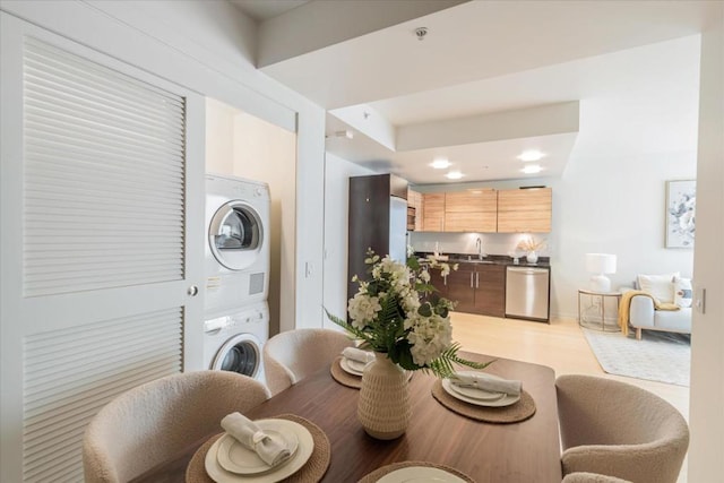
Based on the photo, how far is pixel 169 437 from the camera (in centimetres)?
107

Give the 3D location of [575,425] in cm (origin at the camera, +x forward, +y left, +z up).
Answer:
(126, -83, -72)

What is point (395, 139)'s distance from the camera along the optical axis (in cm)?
382

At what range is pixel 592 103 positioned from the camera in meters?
2.98

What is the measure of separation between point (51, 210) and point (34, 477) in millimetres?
993

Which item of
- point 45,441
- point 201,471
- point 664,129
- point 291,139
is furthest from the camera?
point 664,129

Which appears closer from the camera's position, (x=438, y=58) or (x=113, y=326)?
(x=113, y=326)

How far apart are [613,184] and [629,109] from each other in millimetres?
2351

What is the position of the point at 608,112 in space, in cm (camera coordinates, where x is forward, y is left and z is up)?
(319, -243, 128)

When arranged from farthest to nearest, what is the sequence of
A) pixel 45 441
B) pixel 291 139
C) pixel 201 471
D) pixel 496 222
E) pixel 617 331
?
pixel 496 222
pixel 617 331
pixel 291 139
pixel 45 441
pixel 201 471

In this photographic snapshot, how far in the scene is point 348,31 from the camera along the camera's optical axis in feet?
5.44

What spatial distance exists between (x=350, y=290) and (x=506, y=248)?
10.1ft

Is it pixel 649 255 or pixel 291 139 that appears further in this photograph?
pixel 649 255

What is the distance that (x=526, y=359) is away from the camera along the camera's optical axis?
3434mm

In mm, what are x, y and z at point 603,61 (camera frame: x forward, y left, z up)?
(2279, -1707, 1272)

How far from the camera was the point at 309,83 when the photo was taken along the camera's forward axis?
7.11 feet

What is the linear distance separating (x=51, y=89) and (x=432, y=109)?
2.86 meters

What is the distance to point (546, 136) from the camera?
10.1 feet

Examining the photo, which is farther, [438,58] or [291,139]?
[291,139]

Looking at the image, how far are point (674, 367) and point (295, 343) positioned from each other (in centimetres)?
388

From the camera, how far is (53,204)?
1.24 meters

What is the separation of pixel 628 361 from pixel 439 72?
3.57m

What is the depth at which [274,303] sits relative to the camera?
2572 mm
